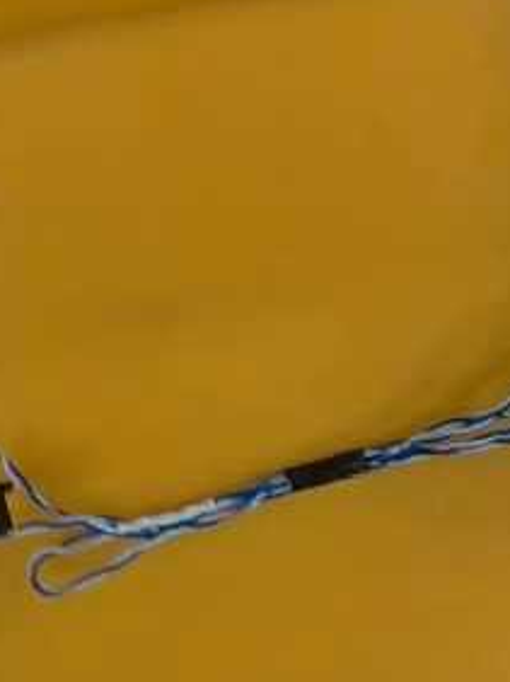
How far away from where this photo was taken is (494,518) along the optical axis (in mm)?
241

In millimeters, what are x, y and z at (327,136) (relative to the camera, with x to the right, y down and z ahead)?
(16, -45, 210)

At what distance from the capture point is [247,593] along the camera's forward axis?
0.240 metres

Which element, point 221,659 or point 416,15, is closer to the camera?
point 416,15

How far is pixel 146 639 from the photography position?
0.241m

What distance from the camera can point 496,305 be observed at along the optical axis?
22.5cm

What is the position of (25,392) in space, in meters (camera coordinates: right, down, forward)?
(-0.052, 0.012, 0.220)

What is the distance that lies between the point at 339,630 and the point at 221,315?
0.292 feet

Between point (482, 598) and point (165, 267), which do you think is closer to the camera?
point (165, 267)

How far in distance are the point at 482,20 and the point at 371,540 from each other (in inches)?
4.96

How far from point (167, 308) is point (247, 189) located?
0.106 feet

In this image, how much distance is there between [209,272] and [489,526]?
97 mm

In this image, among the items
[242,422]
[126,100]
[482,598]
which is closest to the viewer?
[126,100]

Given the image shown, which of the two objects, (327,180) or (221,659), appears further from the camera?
(221,659)

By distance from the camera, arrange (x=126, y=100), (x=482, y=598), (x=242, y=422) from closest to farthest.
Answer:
(x=126, y=100), (x=242, y=422), (x=482, y=598)

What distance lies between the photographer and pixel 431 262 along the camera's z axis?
22.0 centimetres

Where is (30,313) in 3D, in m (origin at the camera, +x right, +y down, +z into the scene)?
(-0.050, -0.006, 0.215)

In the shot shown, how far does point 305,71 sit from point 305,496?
100 mm

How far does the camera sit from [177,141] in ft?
0.678

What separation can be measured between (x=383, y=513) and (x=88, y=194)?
0.105 meters

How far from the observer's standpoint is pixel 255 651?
245 mm

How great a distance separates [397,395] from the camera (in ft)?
0.750

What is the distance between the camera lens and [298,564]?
0.784 ft
